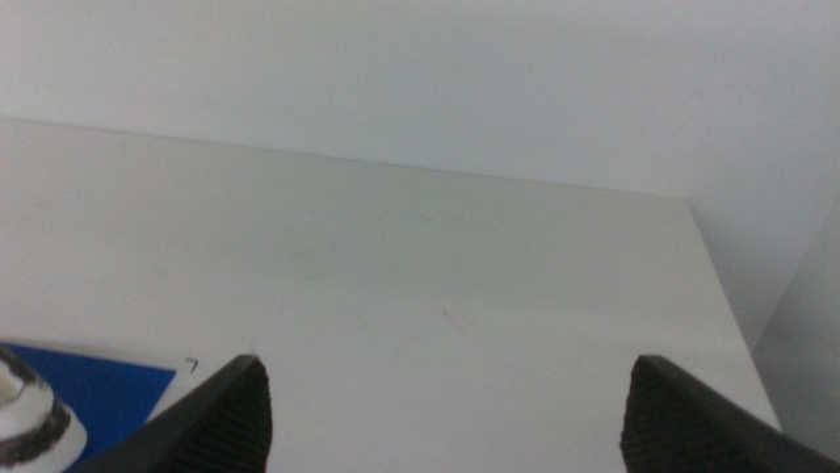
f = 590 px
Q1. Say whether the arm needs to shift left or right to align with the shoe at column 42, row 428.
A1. Left

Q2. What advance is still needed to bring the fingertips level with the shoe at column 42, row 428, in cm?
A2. Approximately 14.5 cm

